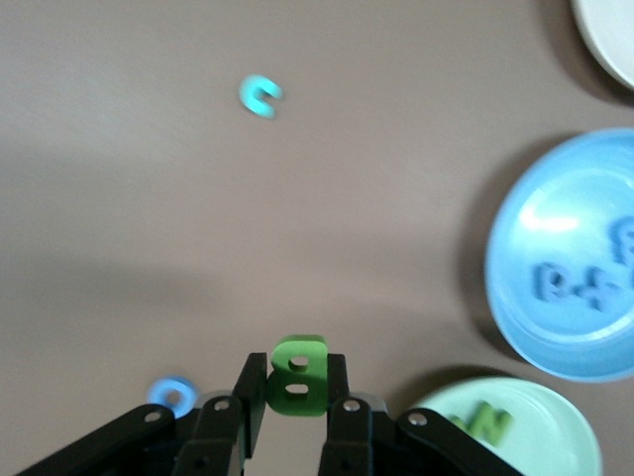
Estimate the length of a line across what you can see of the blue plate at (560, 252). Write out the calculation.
Real size ≈ 18.6 cm
Edges: (559, 146), (559, 376)
Size in pixels = 376 - 146 = 230 px
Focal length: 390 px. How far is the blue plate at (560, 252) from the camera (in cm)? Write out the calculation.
Distance from the camera = focal length × real size / size in pixels = 390 × 18.6 / 230 = 31.5 cm
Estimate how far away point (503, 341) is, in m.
0.33
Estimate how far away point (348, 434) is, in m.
0.10
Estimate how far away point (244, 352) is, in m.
0.30
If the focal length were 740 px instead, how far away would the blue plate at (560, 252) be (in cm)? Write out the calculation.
Distance from the camera = focal length × real size / size in pixels = 740 × 18.6 / 230 = 59.8 cm
